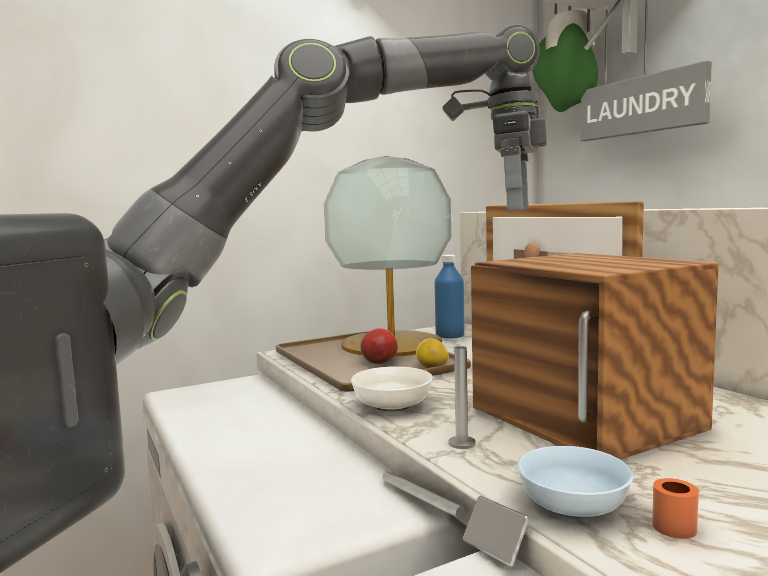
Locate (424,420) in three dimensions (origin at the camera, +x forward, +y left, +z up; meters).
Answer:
(1.085, -0.073, -0.240)

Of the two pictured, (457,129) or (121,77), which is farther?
(457,129)

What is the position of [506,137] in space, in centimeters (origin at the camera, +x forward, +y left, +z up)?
(81.6, -16.7, 20.5)

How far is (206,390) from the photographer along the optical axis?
1483 mm

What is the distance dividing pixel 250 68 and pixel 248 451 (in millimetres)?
1396

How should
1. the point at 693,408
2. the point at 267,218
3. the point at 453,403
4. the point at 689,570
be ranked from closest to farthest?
1. the point at 689,570
2. the point at 693,408
3. the point at 453,403
4. the point at 267,218

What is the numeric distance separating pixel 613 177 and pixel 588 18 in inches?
22.90

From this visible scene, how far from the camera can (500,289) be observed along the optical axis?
1039 mm

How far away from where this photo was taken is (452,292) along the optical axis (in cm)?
171.8

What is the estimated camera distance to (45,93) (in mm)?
1737

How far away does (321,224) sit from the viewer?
7.184 feet

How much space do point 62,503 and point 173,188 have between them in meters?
0.333

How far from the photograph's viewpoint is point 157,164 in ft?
6.239

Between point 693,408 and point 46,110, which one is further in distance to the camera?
point 46,110

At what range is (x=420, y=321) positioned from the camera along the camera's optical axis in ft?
8.005

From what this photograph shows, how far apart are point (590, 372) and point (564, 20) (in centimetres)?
166.4

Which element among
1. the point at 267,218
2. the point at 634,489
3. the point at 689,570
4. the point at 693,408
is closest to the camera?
the point at 689,570

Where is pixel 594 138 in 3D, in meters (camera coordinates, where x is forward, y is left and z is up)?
(2.133, -0.750, 0.533)

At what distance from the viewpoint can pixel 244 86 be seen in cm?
200.7

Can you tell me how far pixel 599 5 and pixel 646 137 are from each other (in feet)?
1.595

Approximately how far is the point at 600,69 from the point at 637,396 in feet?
5.877

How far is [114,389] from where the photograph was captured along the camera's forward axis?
541 mm

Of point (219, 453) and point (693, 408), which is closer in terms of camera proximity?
point (693, 408)
